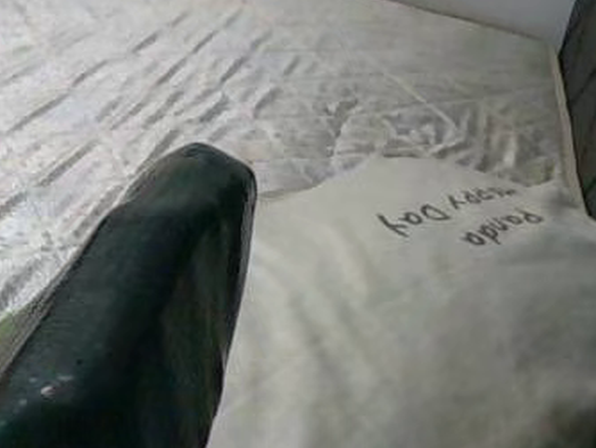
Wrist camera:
does point column 466, row 291 sit further than 0.2 m away from the lens

Yes.

From the camera's viewpoint, is point column 63, row 145 closer in than point column 507, row 118?

Yes.

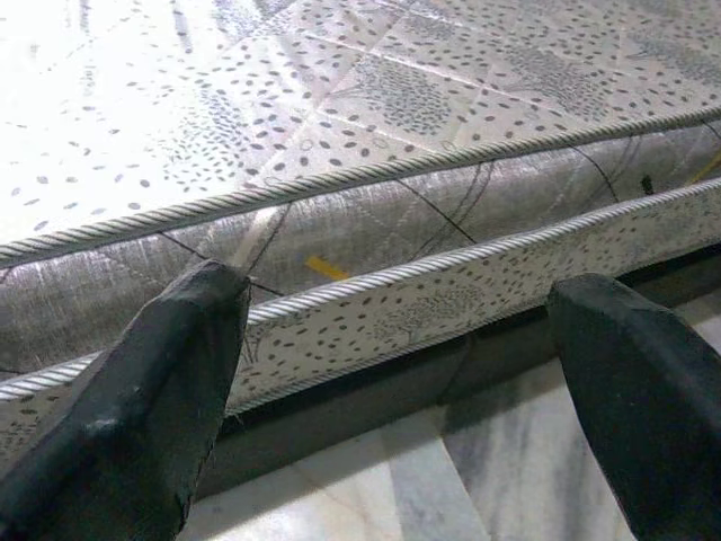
does point column 210, row 290 sit further than 0.05 m away from the lens

Yes.

From the camera's viewpoint, is point column 317, row 134 closer in than point column 657, row 154?

Yes.

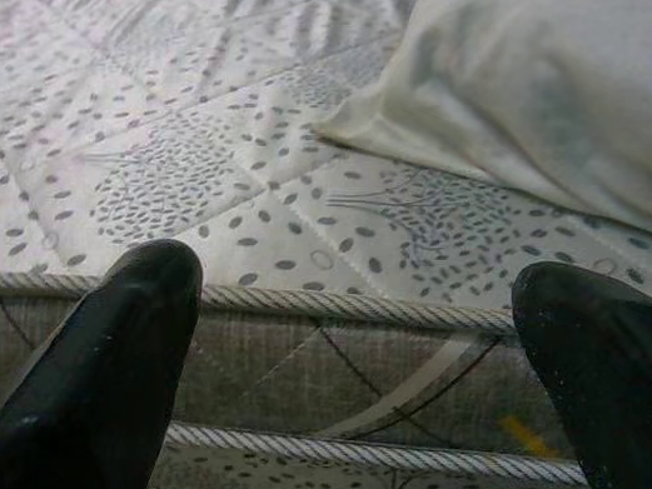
does point column 314, row 332 sit further than 0.1 m away from the lens

Yes.

From the camera's viewpoint, is point column 621, row 193 closer in than point column 354, row 86?

Yes.

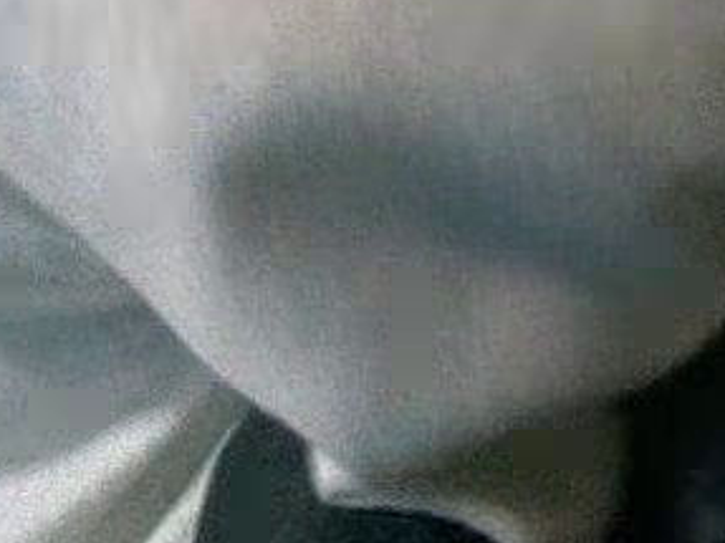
does point column 16, row 218 sit further than 0.2 m away from the lens

No.

